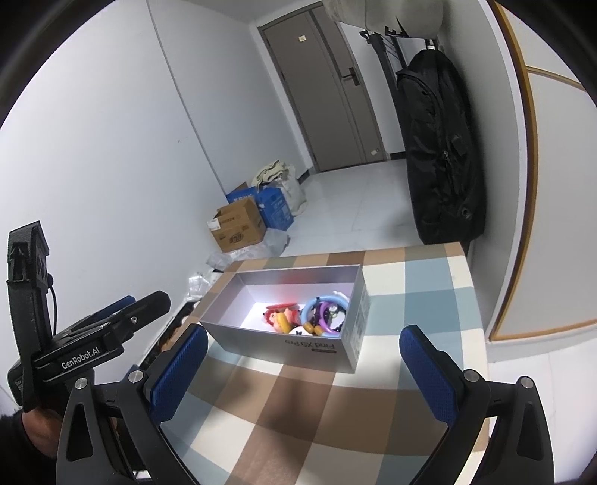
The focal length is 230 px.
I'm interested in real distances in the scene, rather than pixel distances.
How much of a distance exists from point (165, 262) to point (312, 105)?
2.136 meters

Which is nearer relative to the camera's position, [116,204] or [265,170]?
[116,204]

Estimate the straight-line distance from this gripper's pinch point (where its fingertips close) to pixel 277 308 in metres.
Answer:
0.170

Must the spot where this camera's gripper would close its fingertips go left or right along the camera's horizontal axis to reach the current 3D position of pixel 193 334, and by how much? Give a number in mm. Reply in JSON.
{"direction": "left", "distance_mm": 51}

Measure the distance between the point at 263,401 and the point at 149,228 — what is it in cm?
107.2

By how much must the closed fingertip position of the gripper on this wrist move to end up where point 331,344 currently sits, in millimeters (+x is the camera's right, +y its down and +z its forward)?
(21, 35, 52)

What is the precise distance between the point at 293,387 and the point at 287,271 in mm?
139

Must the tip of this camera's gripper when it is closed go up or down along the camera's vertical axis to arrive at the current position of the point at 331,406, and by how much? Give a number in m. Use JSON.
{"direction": "down", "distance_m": 0.101}

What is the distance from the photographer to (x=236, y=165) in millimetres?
1519

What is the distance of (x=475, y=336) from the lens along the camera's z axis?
176 millimetres

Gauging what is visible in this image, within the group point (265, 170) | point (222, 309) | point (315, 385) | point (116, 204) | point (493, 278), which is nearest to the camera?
point (315, 385)

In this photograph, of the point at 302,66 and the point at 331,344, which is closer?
the point at 331,344

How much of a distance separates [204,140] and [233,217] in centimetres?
60.6

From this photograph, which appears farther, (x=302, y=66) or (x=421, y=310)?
(x=302, y=66)

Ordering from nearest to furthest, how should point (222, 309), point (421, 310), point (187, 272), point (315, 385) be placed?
point (315, 385) < point (421, 310) < point (222, 309) < point (187, 272)

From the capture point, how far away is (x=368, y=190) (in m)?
1.701

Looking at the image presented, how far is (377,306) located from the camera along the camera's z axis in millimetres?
267

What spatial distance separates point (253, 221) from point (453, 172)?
1.045 metres

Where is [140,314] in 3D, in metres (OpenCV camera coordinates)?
(-0.115, 0.039, 0.128)

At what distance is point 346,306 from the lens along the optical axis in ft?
0.818

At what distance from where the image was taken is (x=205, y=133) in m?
1.242

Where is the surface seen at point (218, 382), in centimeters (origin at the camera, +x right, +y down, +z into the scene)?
(-10.9, 15.4, 24.4)

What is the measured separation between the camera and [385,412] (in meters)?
0.159

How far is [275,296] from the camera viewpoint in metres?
0.325

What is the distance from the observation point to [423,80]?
0.278 meters

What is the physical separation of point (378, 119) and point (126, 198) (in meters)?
2.279

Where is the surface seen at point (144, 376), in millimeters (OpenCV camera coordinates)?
(-58, 42, 60)
